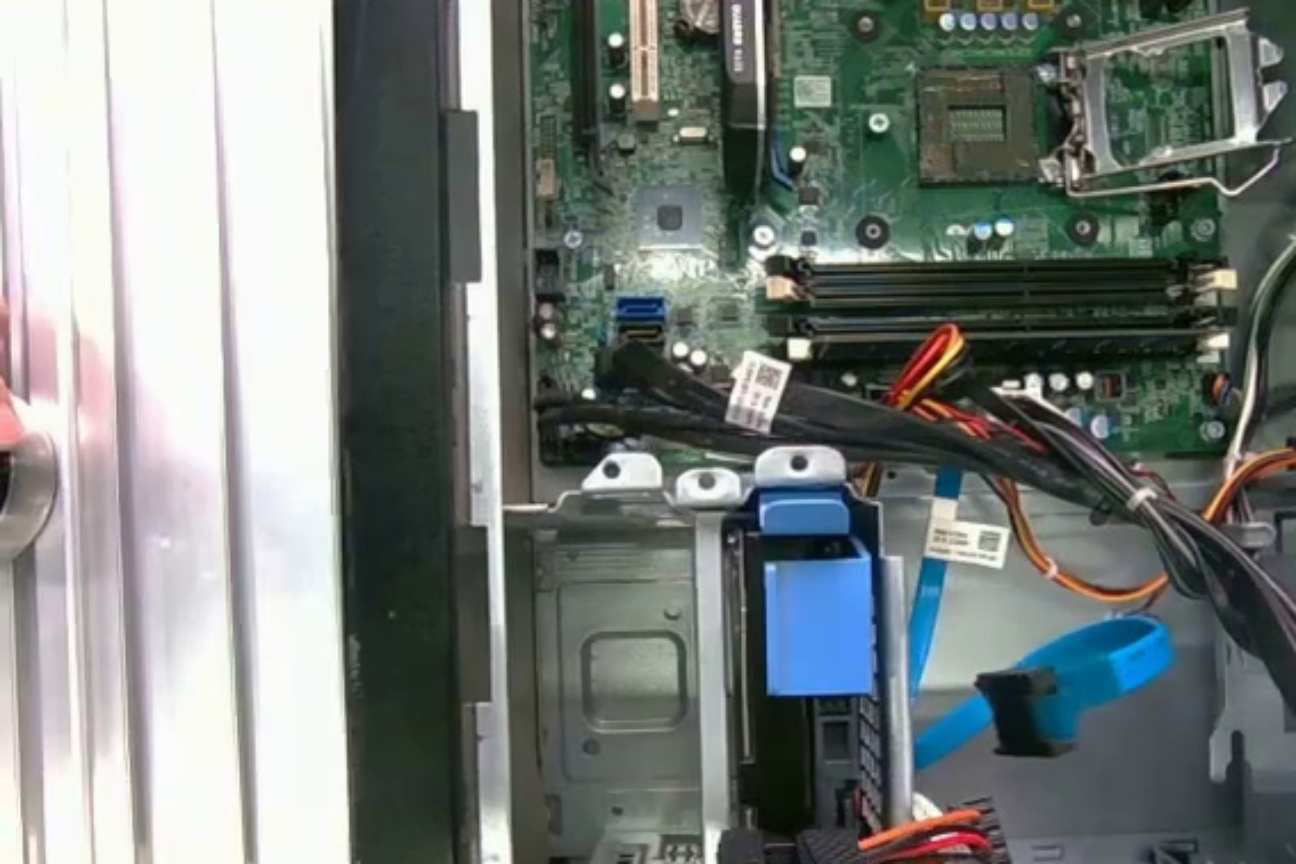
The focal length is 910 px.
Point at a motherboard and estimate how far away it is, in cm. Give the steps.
Location: (799, 162)
Endpoints: (532, 212), (1219, 212)
Apparent size = 1219 - 532 = 687 px
Physical size ≈ 24.2 cm
Depth = focal length * physical size / apparent size = 910 * 24.2 / 687 = 32.1 cm
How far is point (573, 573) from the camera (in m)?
0.327
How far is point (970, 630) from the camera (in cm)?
33.1
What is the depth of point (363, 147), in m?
0.158
